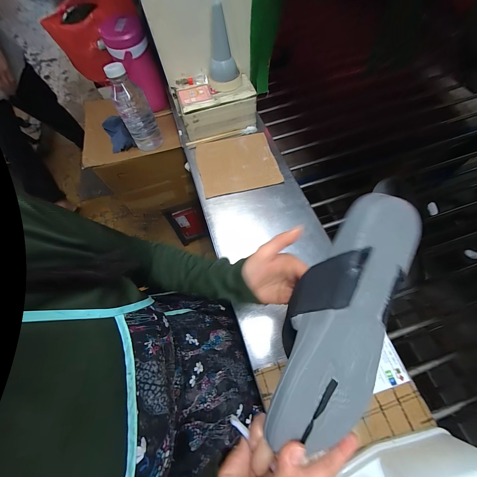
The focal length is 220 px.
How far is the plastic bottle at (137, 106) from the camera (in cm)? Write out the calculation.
Edge pixels: (112, 62), (153, 150)
Actual span ≈ 27.9 cm
Span in the image = √((153 - 112)² + (150 - 62)²) = 97 px
Depth = focal length · actual span / span in the image = 220 · 27.9 / 97 = 63.3 cm
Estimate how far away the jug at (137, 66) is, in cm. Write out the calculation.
Edge pixels: (115, 16), (155, 112)
Actual span ≈ 32.5 cm
Span in the image = √((155 - 115)² + (112 - 16)²) = 104 px
Depth = focal length · actual span / span in the image = 220 · 32.5 / 104 = 68.8 cm
